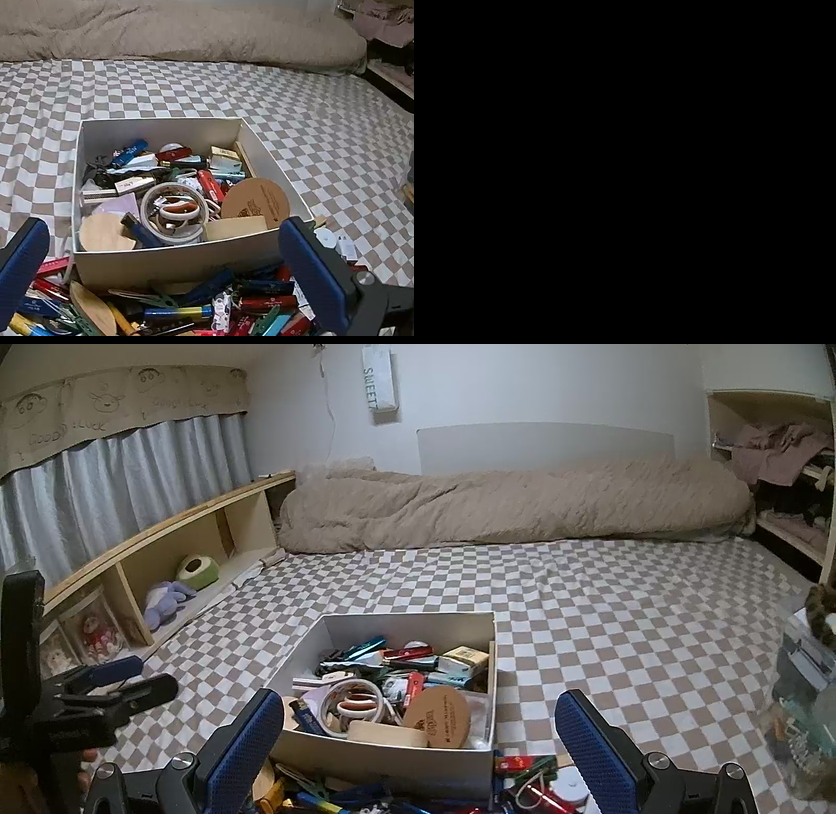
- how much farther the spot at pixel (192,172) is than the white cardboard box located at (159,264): 17.2cm.
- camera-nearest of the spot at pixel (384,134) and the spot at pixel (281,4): The spot at pixel (384,134).
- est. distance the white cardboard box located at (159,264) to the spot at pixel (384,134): 98.9cm.
